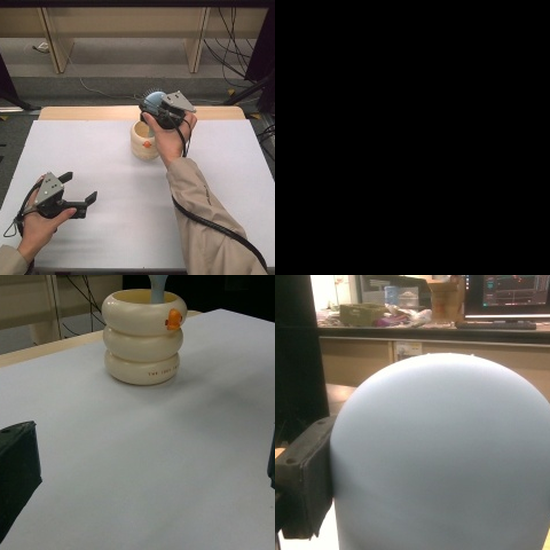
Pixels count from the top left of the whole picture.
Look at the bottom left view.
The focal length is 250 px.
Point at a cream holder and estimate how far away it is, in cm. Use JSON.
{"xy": [144, 336], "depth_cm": 28.2}
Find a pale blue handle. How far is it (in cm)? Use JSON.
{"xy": [156, 288], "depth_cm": 28.3}
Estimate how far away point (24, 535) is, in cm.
16.6
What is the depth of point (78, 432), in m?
0.251
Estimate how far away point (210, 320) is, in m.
0.563
